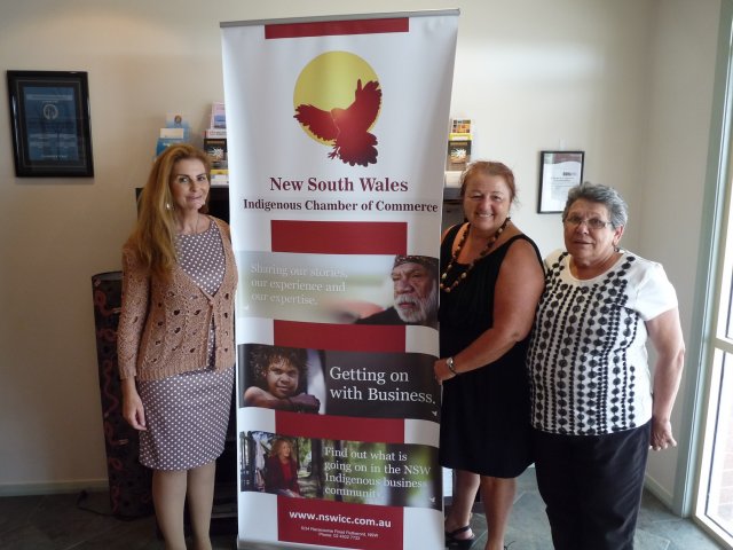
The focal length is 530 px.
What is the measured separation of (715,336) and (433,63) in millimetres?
1589

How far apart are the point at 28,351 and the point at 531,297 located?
90.4 inches

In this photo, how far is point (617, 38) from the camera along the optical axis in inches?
97.0

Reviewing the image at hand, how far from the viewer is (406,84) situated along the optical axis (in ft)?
5.48

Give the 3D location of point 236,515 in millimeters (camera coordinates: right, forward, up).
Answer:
(-555, 2264, -1024)

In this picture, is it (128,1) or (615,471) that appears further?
(128,1)

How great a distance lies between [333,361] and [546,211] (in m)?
1.36

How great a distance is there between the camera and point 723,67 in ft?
6.69

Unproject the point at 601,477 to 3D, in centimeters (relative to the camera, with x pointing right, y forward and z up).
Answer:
(68, 153, -58)

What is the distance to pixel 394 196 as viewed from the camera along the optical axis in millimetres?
1726

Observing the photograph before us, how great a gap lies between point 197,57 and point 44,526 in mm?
2182

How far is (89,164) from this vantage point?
2361 millimetres

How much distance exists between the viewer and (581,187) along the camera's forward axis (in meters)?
1.55

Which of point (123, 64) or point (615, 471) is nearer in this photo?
point (615, 471)

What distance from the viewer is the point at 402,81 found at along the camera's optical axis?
1670mm

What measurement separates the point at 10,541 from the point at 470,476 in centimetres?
195

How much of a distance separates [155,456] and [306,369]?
0.58 m

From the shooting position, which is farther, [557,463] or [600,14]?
[600,14]

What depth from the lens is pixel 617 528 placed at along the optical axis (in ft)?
5.09

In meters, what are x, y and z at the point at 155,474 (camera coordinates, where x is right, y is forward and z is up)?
(-0.74, 1.86, -0.70)

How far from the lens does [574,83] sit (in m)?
2.48

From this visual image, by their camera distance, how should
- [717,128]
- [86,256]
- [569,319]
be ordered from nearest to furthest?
[569,319] < [717,128] < [86,256]

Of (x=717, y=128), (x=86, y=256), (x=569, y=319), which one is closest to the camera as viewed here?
(x=569, y=319)
